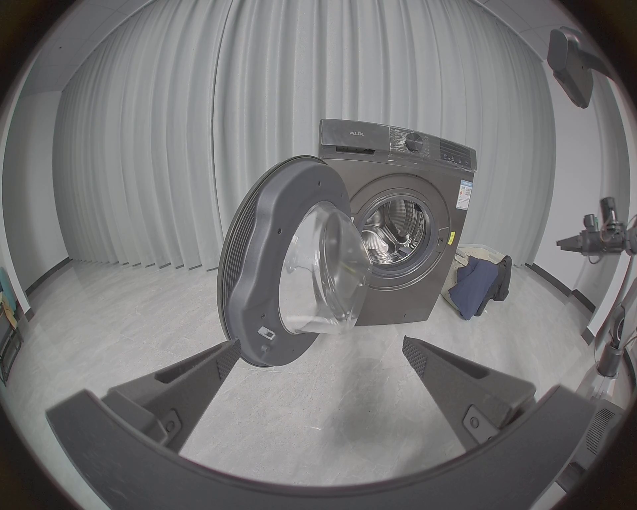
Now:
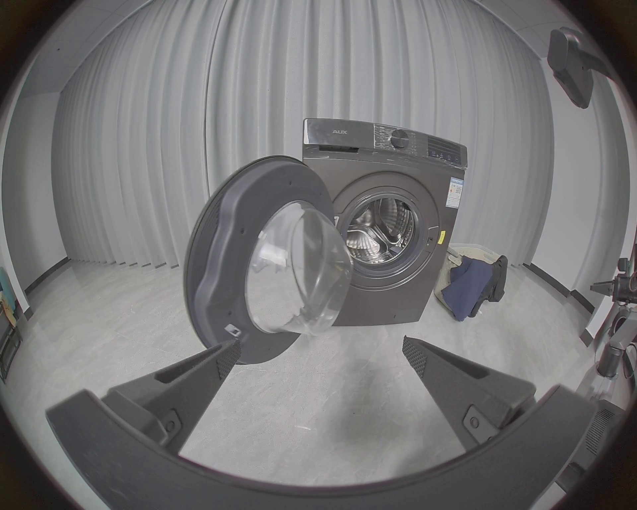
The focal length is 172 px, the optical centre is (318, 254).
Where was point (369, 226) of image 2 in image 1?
[378, 227]
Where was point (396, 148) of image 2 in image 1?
[410, 150]
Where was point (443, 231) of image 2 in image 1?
[453, 232]
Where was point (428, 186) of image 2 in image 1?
[439, 188]
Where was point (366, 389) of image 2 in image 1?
[379, 387]
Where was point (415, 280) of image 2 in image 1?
[425, 279]
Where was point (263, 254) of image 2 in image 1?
[295, 254]
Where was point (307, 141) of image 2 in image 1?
[324, 142]
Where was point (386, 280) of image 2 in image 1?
[397, 280]
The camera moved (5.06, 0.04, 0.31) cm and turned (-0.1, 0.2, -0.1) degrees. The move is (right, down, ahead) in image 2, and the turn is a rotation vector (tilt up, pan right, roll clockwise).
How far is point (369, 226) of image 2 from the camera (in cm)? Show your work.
Match in image 1: (378, 227)
Lens distortion: small
Without the rotation = (378, 227) rotated by (0.1, -0.2, 0.1) degrees = (377, 227)
Parallax in x = 377 - 369 = 8 px, too small to triangulate
Depth ≈ 87.5 cm
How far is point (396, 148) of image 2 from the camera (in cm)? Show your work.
Match in image 1: (410, 150)
Lens distortion: too large to triangulate
Depth ≈ 45.0 cm
